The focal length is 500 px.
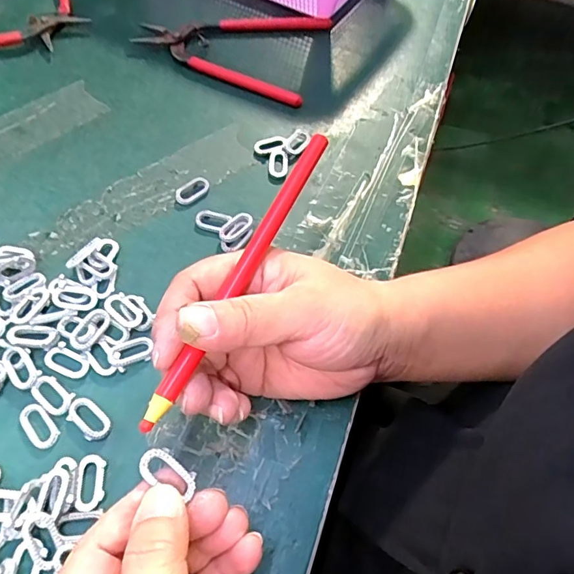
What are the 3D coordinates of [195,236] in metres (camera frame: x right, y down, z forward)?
(-0.058, -0.033, 0.317)

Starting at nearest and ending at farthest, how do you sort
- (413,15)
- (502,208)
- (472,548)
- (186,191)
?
(472,548) → (186,191) → (413,15) → (502,208)

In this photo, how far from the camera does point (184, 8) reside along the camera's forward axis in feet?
1.466

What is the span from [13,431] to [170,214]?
6.09 inches

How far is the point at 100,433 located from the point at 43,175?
7.32 inches

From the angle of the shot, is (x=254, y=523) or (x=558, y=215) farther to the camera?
(x=558, y=215)

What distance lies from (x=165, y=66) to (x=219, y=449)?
12.01 inches

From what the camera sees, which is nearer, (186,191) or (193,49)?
(186,191)

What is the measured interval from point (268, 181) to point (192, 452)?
18.5cm

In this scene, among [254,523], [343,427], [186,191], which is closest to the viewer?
[254,523]

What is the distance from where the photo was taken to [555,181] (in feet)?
4.478

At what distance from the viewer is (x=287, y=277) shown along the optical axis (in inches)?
8.87

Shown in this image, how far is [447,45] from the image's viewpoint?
437mm

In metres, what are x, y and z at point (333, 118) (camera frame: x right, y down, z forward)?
(0.036, -0.128, 0.377)

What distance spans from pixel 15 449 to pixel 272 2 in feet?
1.348

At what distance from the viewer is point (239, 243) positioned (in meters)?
0.313

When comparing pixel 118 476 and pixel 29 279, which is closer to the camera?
pixel 118 476

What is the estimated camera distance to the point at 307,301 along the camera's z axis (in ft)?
0.682

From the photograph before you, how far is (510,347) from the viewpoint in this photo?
0.886 feet

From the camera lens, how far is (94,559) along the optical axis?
174 mm

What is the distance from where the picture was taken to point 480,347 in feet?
0.858

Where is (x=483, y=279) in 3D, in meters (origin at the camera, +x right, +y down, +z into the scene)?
(0.107, -0.004, 0.270)

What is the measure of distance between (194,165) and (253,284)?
153 millimetres
